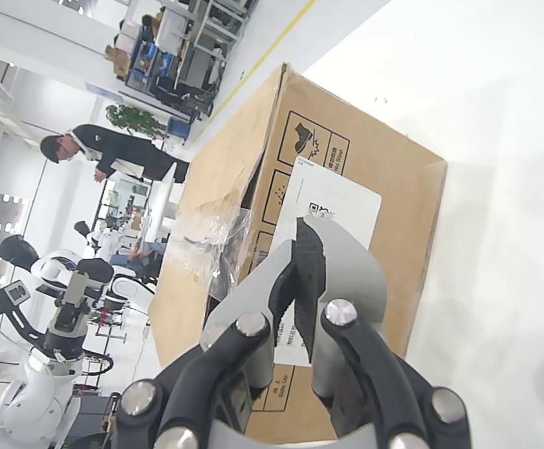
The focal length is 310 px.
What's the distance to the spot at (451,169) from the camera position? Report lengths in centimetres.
roughly 24 cm
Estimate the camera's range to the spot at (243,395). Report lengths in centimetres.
roughly 8 cm
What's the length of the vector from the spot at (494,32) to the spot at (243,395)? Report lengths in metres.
roughly 0.32 m
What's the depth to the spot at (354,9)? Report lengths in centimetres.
roughly 182 cm
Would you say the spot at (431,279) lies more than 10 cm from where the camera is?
yep
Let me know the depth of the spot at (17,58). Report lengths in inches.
roughly 206 in
